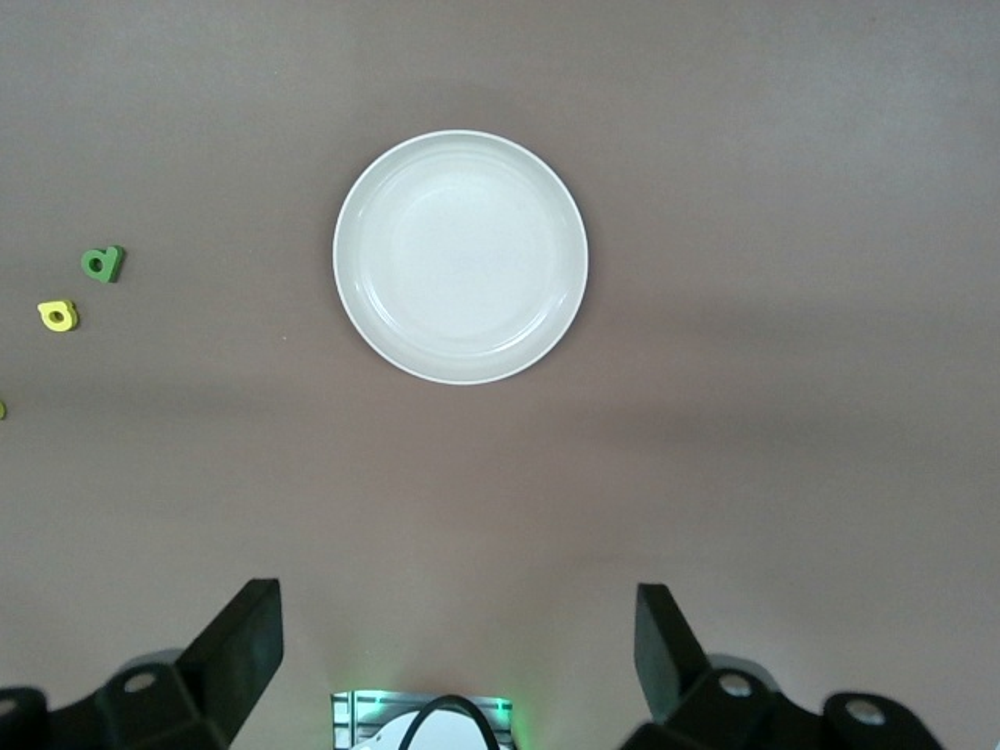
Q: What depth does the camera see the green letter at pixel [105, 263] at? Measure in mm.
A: 483 mm
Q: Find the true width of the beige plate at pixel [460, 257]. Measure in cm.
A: 19.8 cm
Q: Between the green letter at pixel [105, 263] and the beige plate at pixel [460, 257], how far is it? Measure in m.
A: 0.286 m
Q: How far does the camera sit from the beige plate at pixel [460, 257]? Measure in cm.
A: 48.6 cm
